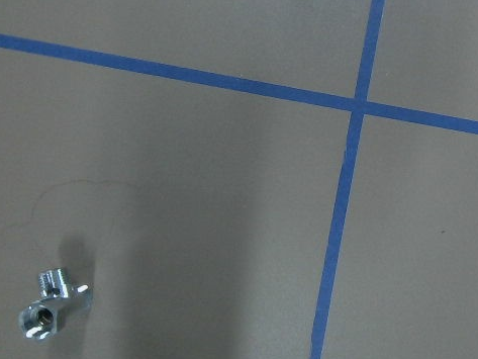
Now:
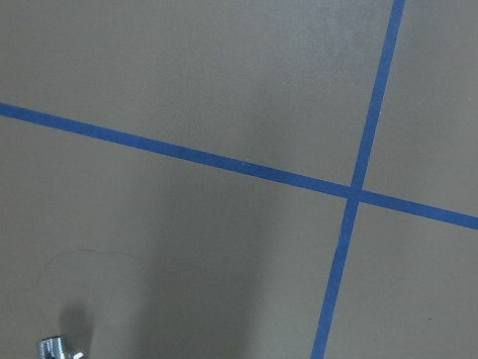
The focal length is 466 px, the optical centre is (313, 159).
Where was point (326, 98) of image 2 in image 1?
[323, 3]
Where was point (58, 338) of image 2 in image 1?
[58, 269]
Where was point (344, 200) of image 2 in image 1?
[347, 113]
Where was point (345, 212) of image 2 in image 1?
[349, 126]
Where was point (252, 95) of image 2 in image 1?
[240, 4]
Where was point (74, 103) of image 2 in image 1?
[48, 25]
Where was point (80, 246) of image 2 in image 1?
[71, 177]
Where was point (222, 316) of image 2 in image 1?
[227, 240]
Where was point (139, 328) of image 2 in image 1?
[142, 257]
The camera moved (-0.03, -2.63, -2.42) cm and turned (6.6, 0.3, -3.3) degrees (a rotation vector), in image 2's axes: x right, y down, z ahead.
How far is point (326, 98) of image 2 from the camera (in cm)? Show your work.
Same point in image 1: (323, 3)
Lens distortion: small
Without the rotation = (323, 3) rotated by (-6.6, -0.3, 3.3) degrees = (327, 61)
Shift in y = 61 - 98 = -37 px
Pixels from centre = 61 - 159 = -98 px
Depth = (focal length * move down - pixels from centre * move ahead) / shift = (466 * (-2.63) - (-98) * (-2.42)) / (-37) = (-1225.58 - 237.16) / (-37) = -1462.74 / (-37) = 39.5 cm
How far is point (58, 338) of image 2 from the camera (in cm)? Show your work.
Same point in image 1: (58, 269)
Lens distortion: small
Without the rotation = (58, 269) rotated by (-6.6, -0.3, 3.3) degrees = (39, 312)
Shift in y = 312 - 338 = -26 px
Pixels from centre = 312 - 159 = 153 px
Depth = (focal length * move down - pixels from centre * move ahead) / shift = (466 * (-2.63) - 153 * (-2.42)) / (-26) = (-1225.58 - (-370.26)) / (-26) = -855.32 / (-26) = 32.9 cm
